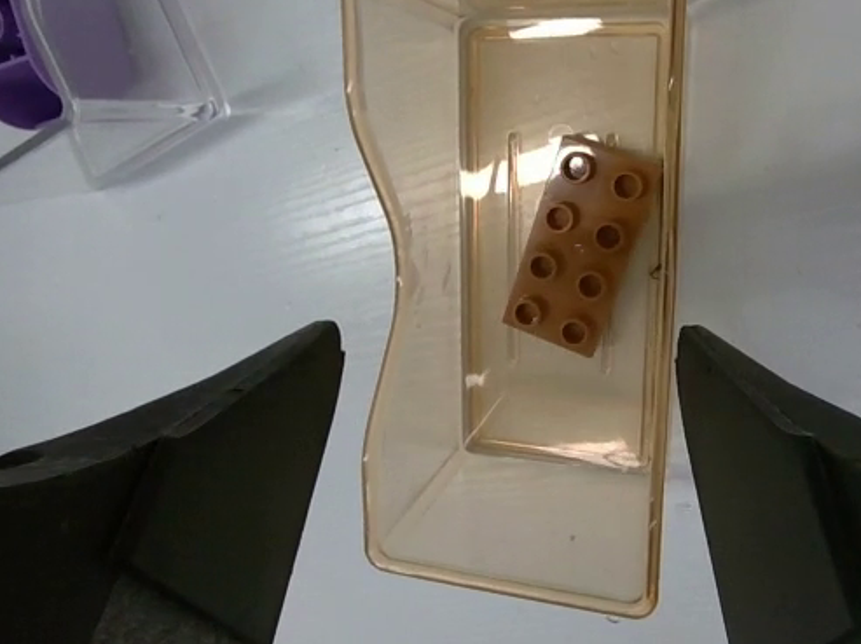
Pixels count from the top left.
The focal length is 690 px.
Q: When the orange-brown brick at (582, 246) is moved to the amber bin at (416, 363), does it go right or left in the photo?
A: Left
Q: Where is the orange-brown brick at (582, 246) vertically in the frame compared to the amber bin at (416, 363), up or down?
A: Up
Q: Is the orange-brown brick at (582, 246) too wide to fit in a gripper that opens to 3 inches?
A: No
